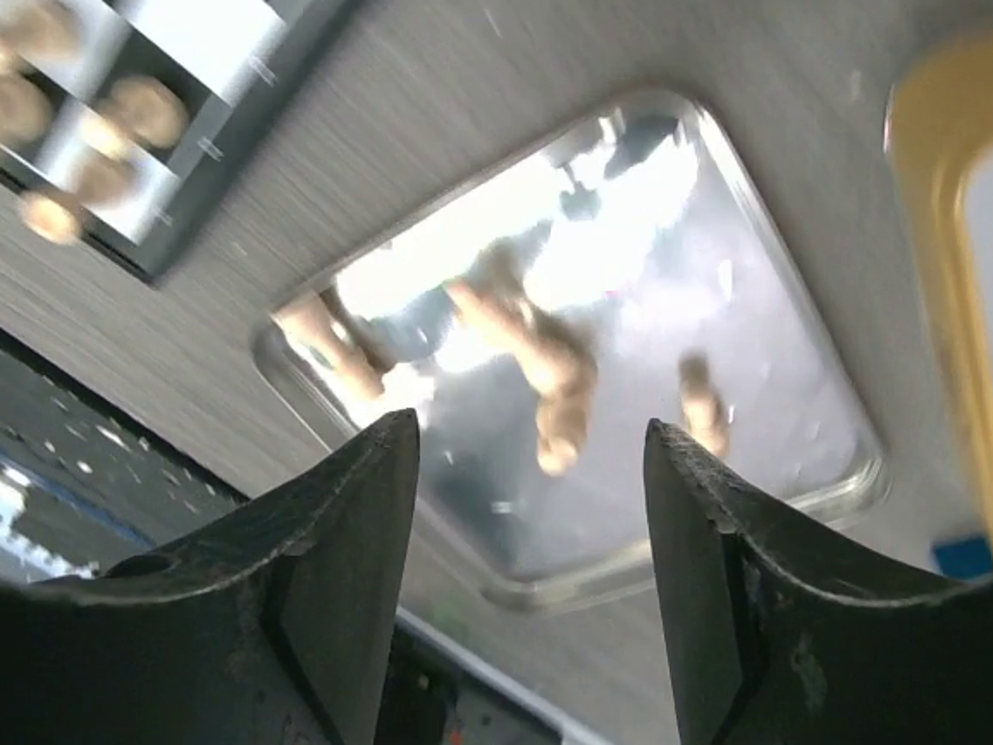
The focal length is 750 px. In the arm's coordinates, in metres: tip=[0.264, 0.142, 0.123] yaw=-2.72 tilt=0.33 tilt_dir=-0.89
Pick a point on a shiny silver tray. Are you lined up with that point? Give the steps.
Shiny silver tray: at (610, 229)
Going straight down, the gripper lands at: (561, 225)
Gap right in the image ≈ 0.016 m
Gap up in the image ≈ -0.002 m
Image right, in the arm's axes = (cos(yaw), sin(yaw)) = (cos(-2.72), sin(-2.72)) = (-0.912, -0.409)
Image up, in the arm's axes = (-sin(yaw), cos(yaw)) = (0.409, -0.912)
Move = gap right × image right + gap up × image up = 0.016 × (-0.912, -0.409) + (-0.002) × (0.409, -0.912) = (-0.015, -0.005) m
Goal = tip + move = (0.264, 0.142) + (-0.015, -0.005) = (0.249, 0.137) m
Length of the move = √((-0.015)² + (-0.005)²) = 0.016 m
Lined up (within 0.02 m)? 0.016 < 0.02, so yes
